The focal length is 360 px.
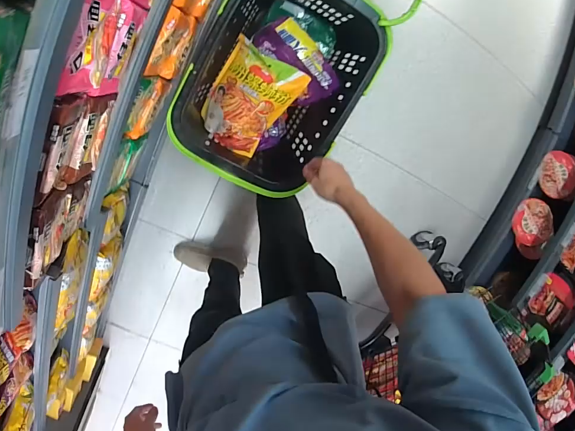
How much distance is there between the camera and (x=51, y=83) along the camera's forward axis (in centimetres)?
30.9

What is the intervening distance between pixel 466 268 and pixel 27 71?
1.629 meters

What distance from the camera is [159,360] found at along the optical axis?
5.440 ft

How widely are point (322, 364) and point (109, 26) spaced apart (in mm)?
588

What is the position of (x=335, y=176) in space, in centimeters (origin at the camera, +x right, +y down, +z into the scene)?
(8.5, -6.8, 63.7)

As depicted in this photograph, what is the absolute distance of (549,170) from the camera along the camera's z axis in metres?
1.216

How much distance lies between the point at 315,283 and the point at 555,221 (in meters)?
1.272

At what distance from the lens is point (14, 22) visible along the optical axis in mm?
216

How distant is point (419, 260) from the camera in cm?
45.3

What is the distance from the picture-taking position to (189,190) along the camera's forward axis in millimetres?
1282

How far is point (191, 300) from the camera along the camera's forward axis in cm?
147.9

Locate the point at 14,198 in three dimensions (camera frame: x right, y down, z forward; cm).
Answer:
(-32.3, -2.1, 34.3)

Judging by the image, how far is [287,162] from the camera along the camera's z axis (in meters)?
0.926

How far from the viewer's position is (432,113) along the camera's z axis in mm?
1273

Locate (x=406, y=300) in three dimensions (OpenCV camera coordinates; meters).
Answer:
(0.150, 0.104, 0.427)

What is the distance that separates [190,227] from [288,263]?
2.590 feet
